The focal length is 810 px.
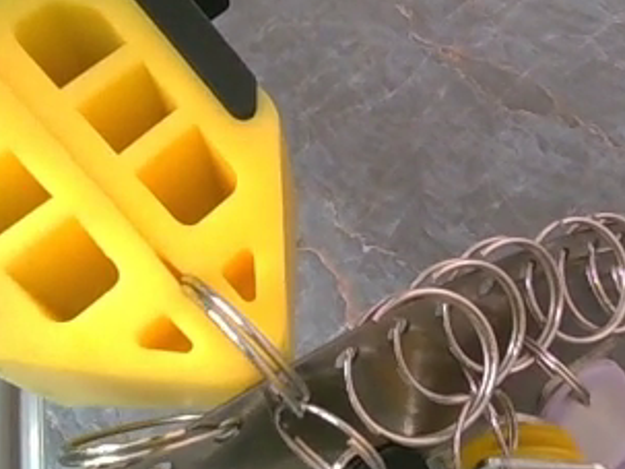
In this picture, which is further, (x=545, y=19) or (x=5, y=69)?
(x=545, y=19)

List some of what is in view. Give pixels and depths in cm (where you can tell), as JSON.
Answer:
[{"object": "yellow-headed key", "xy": [547, 447], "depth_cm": 13.0}, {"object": "keyring", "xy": [413, 348]}]

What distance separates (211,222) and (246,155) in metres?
0.010

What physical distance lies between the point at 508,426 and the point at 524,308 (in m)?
0.019

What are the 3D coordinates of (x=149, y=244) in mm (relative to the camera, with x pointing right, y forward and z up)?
(-20, 109, -1)

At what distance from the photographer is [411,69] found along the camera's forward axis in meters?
0.334

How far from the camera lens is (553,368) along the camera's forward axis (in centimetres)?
13.0

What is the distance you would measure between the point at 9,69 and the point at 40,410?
0.216 m

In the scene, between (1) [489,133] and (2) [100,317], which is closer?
(2) [100,317]

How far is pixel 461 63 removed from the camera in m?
0.325

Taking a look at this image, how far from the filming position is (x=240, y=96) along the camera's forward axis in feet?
0.371

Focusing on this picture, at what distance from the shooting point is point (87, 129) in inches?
4.30

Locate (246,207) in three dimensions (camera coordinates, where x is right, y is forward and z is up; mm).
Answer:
(-8, 112, 4)

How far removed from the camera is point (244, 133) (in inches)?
4.44

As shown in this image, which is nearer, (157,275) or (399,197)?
(157,275)

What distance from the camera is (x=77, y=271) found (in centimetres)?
11.3

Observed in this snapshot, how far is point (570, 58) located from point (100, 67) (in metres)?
0.236

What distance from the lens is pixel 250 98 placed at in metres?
0.113
